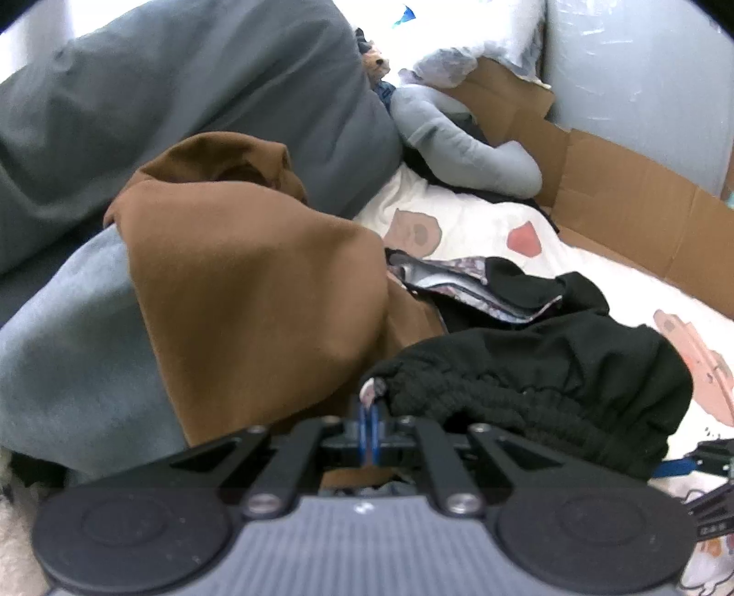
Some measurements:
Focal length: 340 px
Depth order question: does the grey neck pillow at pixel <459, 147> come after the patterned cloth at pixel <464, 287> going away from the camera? Yes.
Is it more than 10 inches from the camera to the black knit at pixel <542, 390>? No.
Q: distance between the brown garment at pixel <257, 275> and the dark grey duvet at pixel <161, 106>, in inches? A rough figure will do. Approx. 10 inches.
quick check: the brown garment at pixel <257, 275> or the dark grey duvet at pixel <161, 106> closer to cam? The brown garment.
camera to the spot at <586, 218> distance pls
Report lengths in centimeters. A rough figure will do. Approx. 57 centimeters.
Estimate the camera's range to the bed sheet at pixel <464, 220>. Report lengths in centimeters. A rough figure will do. Approx. 46 centimeters.
